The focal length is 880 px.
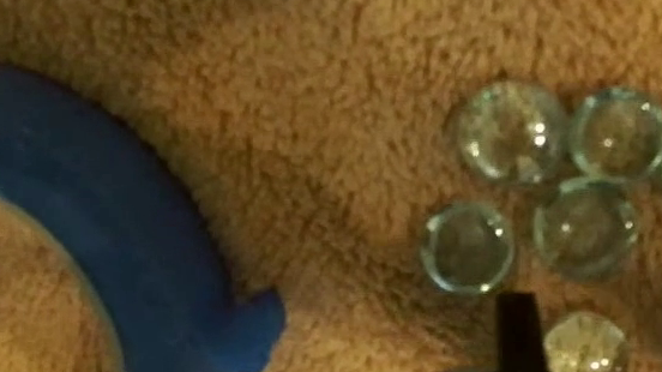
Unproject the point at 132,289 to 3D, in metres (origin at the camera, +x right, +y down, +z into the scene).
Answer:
(-0.034, 0.018, 0.157)

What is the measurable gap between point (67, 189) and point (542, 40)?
0.09 m

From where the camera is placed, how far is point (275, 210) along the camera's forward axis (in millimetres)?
172

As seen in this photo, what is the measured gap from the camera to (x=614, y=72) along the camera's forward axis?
0.16m

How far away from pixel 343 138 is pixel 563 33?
0.04 m

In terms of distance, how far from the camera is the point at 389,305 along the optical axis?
0.17 meters

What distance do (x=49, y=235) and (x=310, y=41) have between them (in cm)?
5.6

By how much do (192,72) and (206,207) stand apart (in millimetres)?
26

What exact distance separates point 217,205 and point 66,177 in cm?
3.1

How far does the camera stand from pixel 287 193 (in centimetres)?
17.2

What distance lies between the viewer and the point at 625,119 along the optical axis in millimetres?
155

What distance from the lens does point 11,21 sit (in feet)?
0.56

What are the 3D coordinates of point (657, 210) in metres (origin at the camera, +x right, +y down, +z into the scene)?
(0.062, 0.004, 0.161)

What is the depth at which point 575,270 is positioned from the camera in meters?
0.17

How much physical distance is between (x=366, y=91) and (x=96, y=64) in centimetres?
4.9

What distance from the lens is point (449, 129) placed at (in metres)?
0.17

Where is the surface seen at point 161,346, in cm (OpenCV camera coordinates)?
(-2.9, 2.8, 15.9)

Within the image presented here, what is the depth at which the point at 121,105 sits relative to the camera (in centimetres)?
17.3
